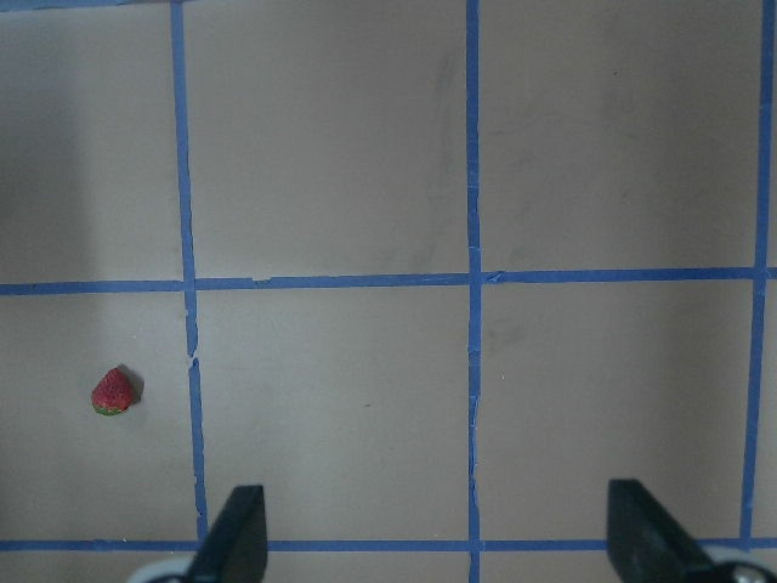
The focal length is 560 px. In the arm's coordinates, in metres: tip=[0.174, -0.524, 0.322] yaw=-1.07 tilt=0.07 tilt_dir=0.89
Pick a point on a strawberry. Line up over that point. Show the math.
Strawberry: at (112, 395)
Where the gripper would land: (419, 346)
Offset right in the image ~ -0.255 m
Offset up in the image ~ -0.034 m
Image right, in the arm's axes = (cos(yaw), sin(yaw)) = (cos(-1.07), sin(-1.07)) = (0.480, -0.877)
Image up, in the arm's axes = (-sin(yaw), cos(yaw)) = (0.877, 0.480)
Move = offset right * image right + offset up * image up = -0.255 * (0.480, -0.877) + (-0.034) * (0.877, 0.480) = (-0.152, 0.207) m
Goal = tip + move = (0.174, -0.524) + (-0.152, 0.207) = (0.022, -0.317) m
Distance to move = sqrt((-0.152)**2 + 0.207**2) = 0.257 m
Lined up before moving (within 0.02 m)? 0.257 >= 0.02, so no
